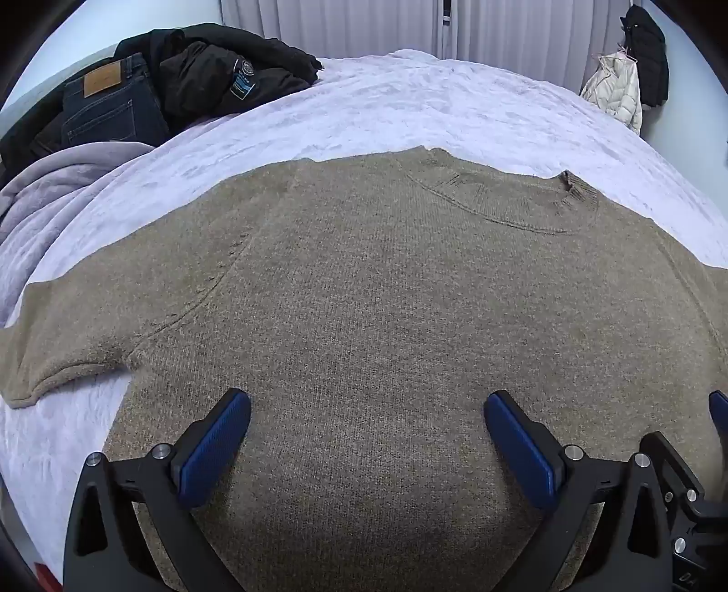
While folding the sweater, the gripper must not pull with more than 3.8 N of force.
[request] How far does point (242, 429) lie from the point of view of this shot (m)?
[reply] 0.089 m
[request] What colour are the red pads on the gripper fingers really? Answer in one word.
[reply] Blue
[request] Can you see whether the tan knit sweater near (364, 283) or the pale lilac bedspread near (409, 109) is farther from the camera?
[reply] The pale lilac bedspread
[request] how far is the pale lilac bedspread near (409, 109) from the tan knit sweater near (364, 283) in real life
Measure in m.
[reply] 0.305 m
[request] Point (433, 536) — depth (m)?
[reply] 0.069 m
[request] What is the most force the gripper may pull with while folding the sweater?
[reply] The gripper may pull with at most 3.8 N.
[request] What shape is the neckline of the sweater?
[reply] The neckline is a rounded curve.
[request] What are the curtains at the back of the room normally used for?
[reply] They are used to cover a window and block light or give privacy.
